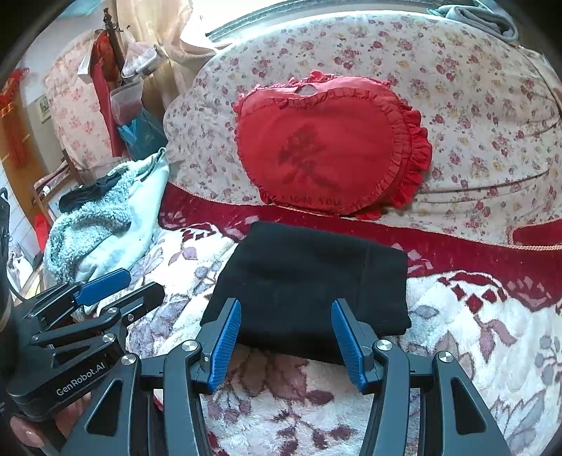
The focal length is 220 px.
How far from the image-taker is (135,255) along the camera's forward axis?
43.5 centimetres

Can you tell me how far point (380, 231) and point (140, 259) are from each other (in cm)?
52.1

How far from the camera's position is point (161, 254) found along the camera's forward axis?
16.33 inches

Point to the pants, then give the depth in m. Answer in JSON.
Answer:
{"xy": [309, 281], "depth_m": 0.229}

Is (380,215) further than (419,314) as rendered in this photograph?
Yes

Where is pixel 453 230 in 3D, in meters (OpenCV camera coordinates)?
(0.366, -0.039, 0.359)

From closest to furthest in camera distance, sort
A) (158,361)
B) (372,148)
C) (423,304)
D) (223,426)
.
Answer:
1. (158,361)
2. (223,426)
3. (423,304)
4. (372,148)

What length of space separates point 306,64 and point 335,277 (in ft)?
1.76

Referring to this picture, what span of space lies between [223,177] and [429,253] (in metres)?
0.59

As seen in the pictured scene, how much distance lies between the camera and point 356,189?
0.39m

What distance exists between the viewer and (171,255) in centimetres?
40.6

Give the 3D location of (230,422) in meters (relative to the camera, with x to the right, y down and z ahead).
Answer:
(-0.057, 0.194, 0.179)

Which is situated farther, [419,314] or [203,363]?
[419,314]

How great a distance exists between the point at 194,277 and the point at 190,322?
0.268 feet

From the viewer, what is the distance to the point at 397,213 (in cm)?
43.6

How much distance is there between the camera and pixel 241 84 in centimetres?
52.1

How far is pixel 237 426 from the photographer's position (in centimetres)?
17.6

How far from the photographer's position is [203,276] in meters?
0.33
